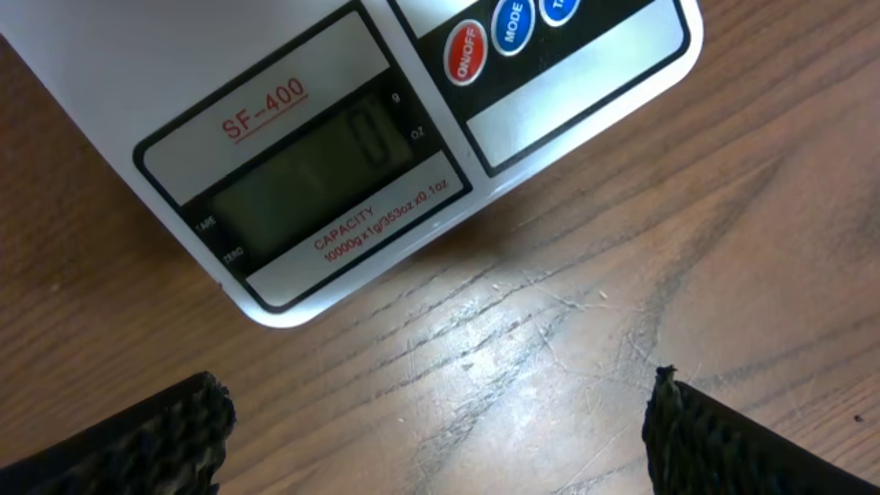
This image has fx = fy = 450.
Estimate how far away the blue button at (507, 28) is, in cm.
12.1
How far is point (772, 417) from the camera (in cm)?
17.2
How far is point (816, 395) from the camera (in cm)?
17.2
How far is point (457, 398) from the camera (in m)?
0.157
